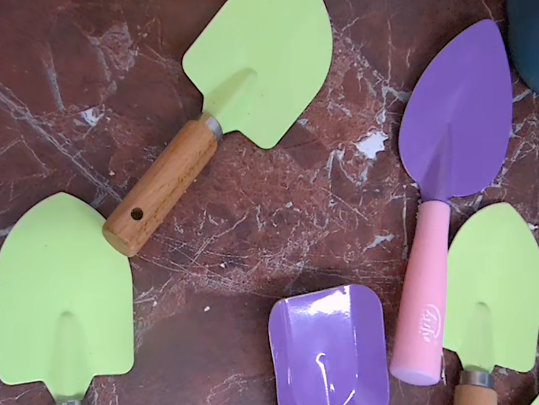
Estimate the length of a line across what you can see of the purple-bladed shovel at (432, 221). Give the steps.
Real size ≈ 21.4 cm
Edge pixels: (394, 375), (483, 20)
Size in pixels = √((483 - 394)² + (375 - 20)²) = 366 px
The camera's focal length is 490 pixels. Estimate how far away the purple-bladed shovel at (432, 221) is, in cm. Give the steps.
Depth = focal length × real size / size in pixels = 490 × 21.4 / 366 = 28.7 cm
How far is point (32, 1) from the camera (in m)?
0.284
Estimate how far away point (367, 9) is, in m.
0.315
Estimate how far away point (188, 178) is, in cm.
26.9
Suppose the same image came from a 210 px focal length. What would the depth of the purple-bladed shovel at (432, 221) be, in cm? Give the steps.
Depth = focal length × real size / size in pixels = 210 × 21.4 / 366 = 12.3 cm
